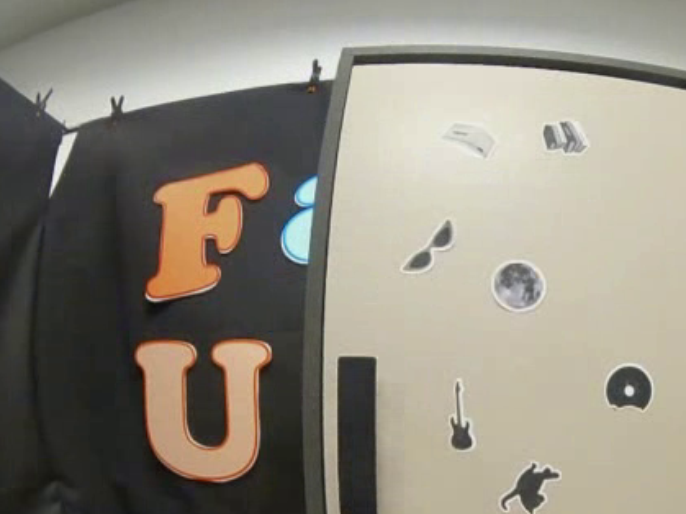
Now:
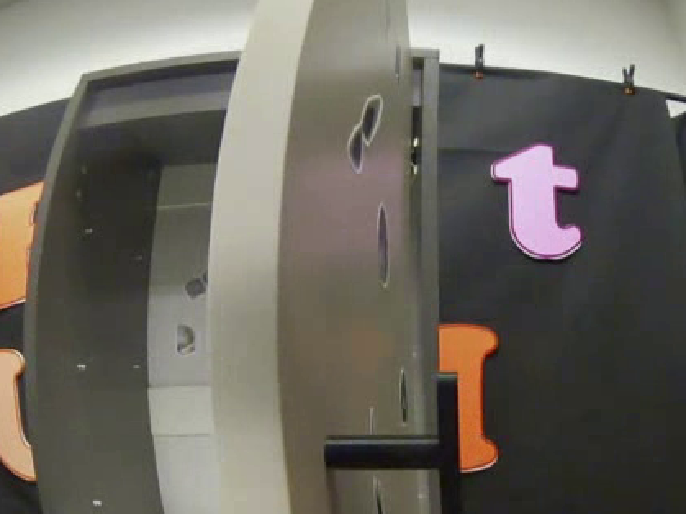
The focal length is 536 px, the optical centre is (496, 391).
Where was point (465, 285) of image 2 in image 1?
hidden
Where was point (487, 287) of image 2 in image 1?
hidden
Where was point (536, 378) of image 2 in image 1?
out of view
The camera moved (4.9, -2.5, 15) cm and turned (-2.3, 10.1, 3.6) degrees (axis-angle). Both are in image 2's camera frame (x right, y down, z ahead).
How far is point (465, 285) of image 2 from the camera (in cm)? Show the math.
Same point in image 1: hidden, so can't triangulate
Depth by eye ≈ 106.2 cm
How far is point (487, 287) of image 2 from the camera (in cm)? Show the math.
Same point in image 1: hidden, so can't triangulate
Depth by eye ≈ 106.6 cm
